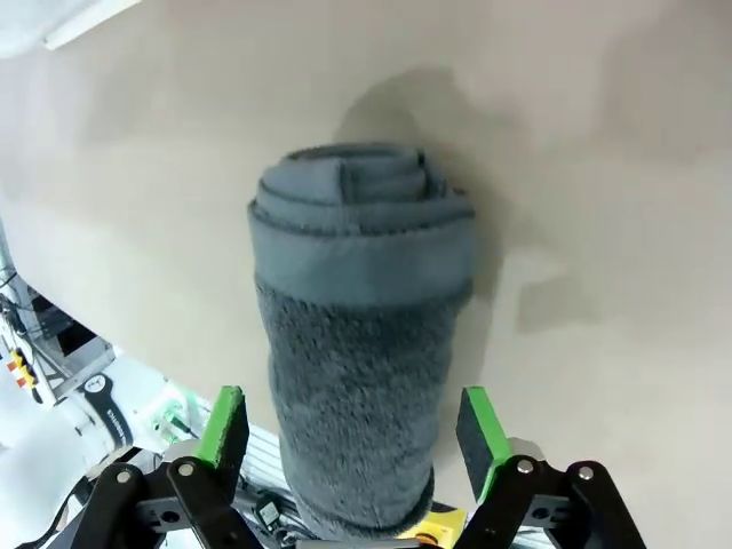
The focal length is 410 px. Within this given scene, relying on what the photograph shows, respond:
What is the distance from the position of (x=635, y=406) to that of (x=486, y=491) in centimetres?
11.6

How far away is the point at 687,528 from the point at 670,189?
0.212m

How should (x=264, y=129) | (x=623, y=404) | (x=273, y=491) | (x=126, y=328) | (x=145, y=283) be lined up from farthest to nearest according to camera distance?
(x=273, y=491) > (x=126, y=328) > (x=145, y=283) > (x=264, y=129) > (x=623, y=404)

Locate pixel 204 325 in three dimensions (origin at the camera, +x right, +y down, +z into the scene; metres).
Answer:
(-0.119, 0.031, 0.287)

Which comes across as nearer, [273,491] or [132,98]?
[132,98]

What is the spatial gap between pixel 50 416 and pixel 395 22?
637 mm

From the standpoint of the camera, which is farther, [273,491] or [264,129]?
[273,491]

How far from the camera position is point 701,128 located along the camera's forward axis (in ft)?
0.350

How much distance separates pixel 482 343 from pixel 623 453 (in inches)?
3.93

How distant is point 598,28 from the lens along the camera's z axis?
0.362ft

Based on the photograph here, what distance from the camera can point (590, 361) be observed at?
0.165m

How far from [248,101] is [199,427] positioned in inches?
22.93

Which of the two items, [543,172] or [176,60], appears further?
[176,60]

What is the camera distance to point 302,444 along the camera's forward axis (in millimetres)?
143

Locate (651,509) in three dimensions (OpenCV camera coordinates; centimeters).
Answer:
(16.7, 13.3, 17.7)

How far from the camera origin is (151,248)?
28.2 cm

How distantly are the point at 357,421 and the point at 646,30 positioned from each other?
0.171 m

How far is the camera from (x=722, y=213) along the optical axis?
11.4 cm

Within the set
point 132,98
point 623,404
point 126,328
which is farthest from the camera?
point 126,328

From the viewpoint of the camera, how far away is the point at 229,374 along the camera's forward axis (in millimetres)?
296

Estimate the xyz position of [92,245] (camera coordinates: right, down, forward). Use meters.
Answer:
(-0.260, -0.036, 0.334)

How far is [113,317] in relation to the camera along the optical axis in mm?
363

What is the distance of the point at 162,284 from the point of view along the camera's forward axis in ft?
0.960
